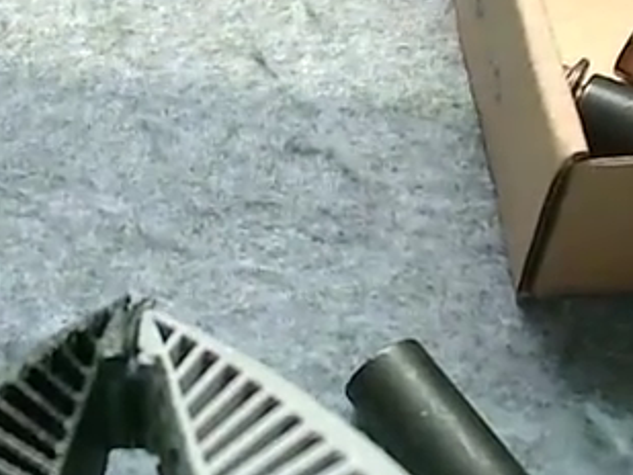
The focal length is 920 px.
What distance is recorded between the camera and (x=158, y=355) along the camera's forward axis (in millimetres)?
119

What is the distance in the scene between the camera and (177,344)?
12.0 cm

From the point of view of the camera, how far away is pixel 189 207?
21.8cm

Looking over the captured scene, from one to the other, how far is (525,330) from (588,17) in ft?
0.283

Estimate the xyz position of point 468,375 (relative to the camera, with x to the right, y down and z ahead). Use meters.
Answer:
(0.030, 0.028, 0.195)

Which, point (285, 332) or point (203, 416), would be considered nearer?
point (203, 416)

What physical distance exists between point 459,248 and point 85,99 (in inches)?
4.05

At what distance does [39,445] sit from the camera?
101 mm

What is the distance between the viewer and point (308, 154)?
22.4 centimetres

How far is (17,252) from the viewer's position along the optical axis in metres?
0.213

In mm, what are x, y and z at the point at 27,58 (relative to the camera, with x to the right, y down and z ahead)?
(-79, -49, 245)

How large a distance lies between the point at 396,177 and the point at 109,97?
7.8 centimetres

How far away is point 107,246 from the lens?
8.39 inches

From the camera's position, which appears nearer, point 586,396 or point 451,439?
point 451,439

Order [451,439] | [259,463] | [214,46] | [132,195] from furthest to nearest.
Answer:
1. [214,46]
2. [132,195]
3. [451,439]
4. [259,463]

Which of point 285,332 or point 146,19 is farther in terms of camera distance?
point 146,19

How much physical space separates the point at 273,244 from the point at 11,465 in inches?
4.76

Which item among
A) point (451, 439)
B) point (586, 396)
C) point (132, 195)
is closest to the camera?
point (451, 439)

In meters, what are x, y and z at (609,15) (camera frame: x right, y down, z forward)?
(0.071, -0.055, 0.238)

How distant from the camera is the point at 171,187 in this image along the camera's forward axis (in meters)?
0.221

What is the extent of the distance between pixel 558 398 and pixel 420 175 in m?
0.058

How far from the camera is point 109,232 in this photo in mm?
215

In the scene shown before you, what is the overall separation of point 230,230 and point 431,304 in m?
0.048
